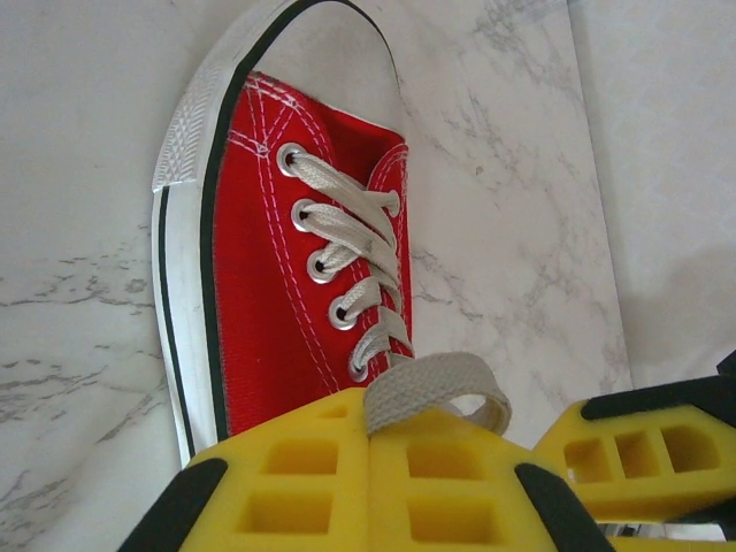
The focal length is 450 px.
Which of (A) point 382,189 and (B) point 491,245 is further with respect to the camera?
(B) point 491,245

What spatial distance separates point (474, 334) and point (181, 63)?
213mm

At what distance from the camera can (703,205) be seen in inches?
23.96

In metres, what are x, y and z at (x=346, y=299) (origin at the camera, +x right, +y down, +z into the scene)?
(-0.006, 0.007, 0.130)

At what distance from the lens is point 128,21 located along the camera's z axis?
136 millimetres

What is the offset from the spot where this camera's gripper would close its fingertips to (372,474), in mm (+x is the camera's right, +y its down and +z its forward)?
(0, -2, -32)

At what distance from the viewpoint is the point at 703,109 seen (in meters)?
0.608

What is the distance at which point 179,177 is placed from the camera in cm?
12.1

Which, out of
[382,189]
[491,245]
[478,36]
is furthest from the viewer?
[478,36]

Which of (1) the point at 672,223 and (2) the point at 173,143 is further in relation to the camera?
(1) the point at 672,223

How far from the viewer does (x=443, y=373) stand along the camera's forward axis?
0.073 m

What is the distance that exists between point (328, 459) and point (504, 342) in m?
0.263

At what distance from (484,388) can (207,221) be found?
0.267 feet

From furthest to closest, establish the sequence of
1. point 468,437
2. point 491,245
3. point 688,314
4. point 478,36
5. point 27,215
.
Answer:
point 688,314, point 478,36, point 491,245, point 27,215, point 468,437

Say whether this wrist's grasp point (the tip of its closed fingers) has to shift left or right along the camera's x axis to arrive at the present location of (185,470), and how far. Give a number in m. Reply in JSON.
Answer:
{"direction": "left", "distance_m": 0.026}

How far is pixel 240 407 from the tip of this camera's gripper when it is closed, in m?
0.037

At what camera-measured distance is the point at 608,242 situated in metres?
0.683

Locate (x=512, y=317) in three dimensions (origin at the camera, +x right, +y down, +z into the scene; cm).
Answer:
(10.7, 3.2, 33.1)

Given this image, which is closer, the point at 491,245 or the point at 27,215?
the point at 27,215

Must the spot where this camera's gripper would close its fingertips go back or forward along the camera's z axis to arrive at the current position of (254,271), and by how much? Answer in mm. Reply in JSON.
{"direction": "forward", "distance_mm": 27}

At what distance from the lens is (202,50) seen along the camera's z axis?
0.156 metres

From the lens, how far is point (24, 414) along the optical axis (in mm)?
103

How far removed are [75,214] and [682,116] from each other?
0.754 metres

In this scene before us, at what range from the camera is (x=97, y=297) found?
4.66 inches

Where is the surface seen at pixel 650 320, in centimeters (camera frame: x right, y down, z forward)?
(41.3, 6.7, 64.9)

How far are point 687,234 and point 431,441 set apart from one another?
27.76 inches

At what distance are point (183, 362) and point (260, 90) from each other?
0.078 m
